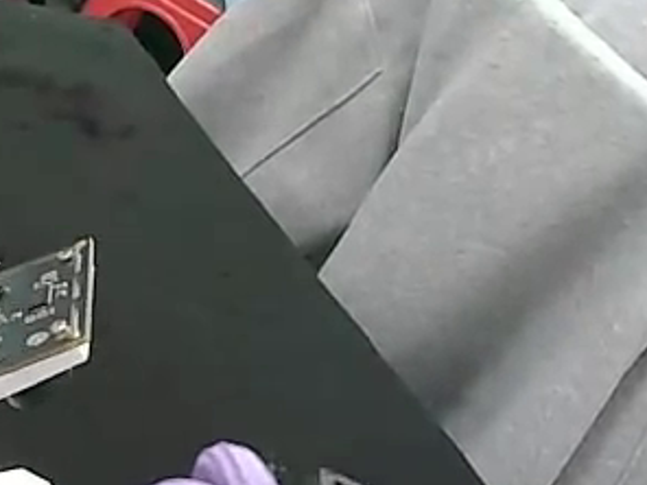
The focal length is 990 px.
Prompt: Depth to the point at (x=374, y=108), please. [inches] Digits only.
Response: 32.4

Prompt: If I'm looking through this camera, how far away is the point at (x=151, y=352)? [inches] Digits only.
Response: 21.0

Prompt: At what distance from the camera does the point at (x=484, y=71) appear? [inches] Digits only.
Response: 29.2

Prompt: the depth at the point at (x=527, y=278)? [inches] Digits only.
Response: 28.4

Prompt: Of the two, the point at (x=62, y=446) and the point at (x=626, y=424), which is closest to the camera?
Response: point at (x=62, y=446)

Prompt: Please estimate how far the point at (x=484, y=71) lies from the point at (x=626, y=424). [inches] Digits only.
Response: 11.2

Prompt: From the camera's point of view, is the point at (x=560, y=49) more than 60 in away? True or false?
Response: False

